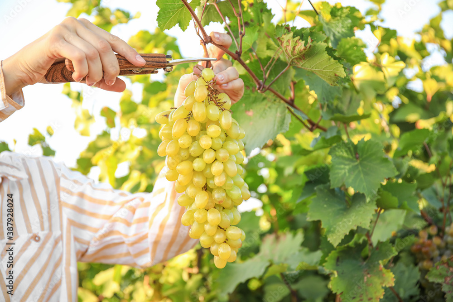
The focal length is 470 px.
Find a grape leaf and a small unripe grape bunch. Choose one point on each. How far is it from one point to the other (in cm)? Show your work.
Grape leaf: pixel (311, 57), depth ≈ 68.6 cm
Small unripe grape bunch: pixel (206, 166), depth ≈ 62.1 cm
Offset in the image plane ≈ 21.5 cm
Depth offset = 68.6 − 62.1 = 6.5 cm
Straight-line distance = √(offset in the image plane² + depth offset²) = √(21.5² + 6.5²) = 22.5 cm
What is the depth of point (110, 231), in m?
0.957
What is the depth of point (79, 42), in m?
0.617
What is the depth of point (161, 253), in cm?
92.0
